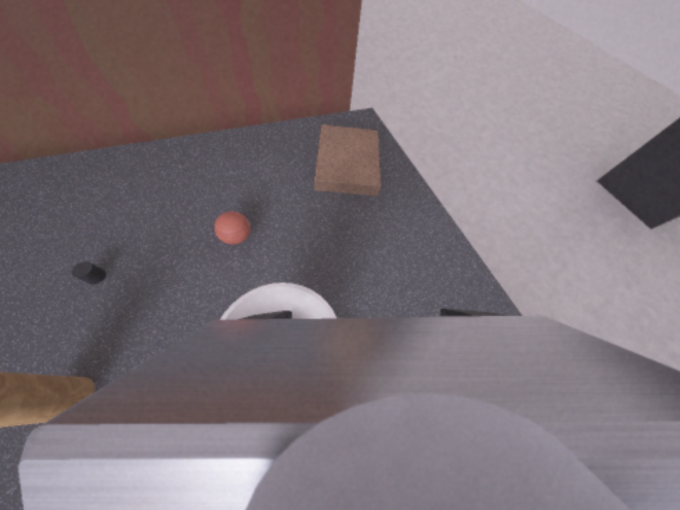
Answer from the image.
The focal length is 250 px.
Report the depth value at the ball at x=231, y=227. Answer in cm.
Approx. 29 cm.

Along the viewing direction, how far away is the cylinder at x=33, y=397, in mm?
Approx. 183 mm.

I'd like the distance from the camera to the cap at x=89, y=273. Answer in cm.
Approx. 27 cm.

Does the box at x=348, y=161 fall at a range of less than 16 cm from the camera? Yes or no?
No.

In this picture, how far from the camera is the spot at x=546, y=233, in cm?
Approx. 153 cm.

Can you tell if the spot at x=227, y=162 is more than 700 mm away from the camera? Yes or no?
No.

